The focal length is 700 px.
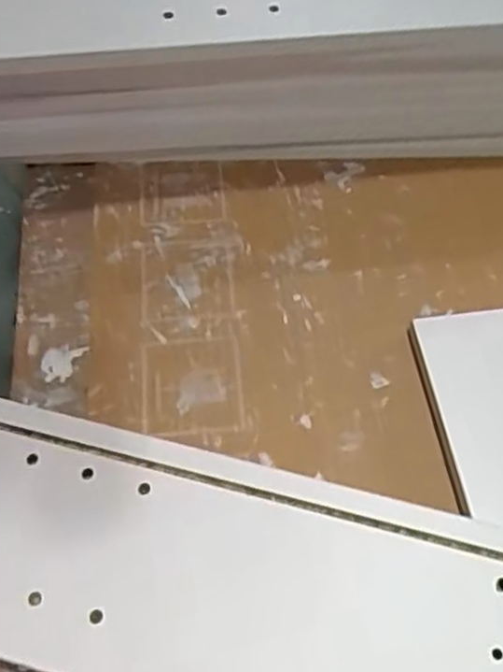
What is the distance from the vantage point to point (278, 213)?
491 millimetres

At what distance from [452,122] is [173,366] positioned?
262 mm

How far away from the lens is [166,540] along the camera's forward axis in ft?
1.206

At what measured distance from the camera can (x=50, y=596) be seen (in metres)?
0.356

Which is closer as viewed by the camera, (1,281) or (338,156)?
(338,156)

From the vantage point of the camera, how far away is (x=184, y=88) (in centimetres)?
44.7

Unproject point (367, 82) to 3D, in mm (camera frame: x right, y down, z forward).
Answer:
(76, -166, 446)

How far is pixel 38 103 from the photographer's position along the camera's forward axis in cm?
44.8

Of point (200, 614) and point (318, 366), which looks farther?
point (318, 366)

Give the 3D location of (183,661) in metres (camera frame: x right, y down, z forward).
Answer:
(-0.031, 0.151, 0.340)

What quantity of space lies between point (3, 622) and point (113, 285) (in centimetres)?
20.4

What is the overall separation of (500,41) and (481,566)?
1.023 feet

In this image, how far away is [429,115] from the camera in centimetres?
47.9

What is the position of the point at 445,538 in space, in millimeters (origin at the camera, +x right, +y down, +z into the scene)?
(100, 104, 361)

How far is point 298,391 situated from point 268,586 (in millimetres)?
115

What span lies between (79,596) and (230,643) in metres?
0.077

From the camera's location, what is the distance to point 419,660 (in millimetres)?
336

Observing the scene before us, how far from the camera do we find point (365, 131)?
490 mm

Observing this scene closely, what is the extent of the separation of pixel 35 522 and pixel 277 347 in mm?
168

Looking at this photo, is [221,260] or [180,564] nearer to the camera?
[180,564]

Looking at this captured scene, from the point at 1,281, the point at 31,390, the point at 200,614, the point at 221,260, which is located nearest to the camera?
the point at 200,614

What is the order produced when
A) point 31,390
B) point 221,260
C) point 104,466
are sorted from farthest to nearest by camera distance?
point 221,260, point 31,390, point 104,466

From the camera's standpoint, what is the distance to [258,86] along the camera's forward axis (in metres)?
0.450
